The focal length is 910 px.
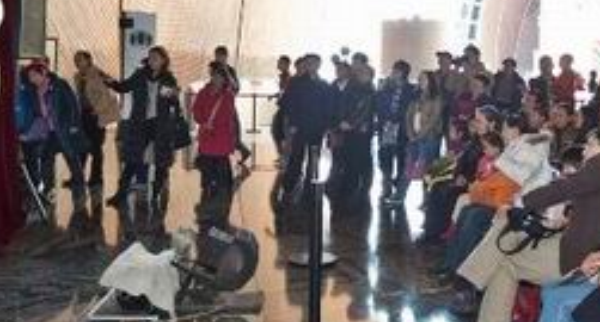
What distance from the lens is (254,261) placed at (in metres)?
5.79

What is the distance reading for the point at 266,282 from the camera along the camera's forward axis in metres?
6.49

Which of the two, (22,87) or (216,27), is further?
(216,27)

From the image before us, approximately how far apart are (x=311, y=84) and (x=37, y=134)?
270 centimetres

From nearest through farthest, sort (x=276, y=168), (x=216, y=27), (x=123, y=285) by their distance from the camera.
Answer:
(x=123, y=285) → (x=276, y=168) → (x=216, y=27)

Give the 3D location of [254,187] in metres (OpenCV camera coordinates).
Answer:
(-0.54, 0.32, 11.37)

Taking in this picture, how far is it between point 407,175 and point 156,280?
5073mm

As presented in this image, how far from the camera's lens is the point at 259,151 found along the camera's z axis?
52.4 feet

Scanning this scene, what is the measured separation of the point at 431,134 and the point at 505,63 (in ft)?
5.23

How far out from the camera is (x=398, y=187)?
10.1 meters

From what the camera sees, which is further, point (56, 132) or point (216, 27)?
point (216, 27)

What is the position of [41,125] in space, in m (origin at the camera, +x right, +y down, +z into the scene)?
(-2.47, -0.35, 9.14)

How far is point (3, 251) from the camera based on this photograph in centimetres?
750

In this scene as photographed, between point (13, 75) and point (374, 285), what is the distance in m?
3.70

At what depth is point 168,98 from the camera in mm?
9657

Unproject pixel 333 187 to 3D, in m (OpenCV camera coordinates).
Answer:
(0.37, 0.29, 9.99)

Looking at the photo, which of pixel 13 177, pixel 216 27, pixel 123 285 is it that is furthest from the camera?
pixel 216 27

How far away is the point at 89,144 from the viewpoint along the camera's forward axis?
10590mm

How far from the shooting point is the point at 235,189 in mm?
11138

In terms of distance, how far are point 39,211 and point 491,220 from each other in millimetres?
4979

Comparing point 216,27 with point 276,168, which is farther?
point 216,27

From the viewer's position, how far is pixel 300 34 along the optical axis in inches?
995

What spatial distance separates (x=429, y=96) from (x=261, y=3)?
41.1 feet
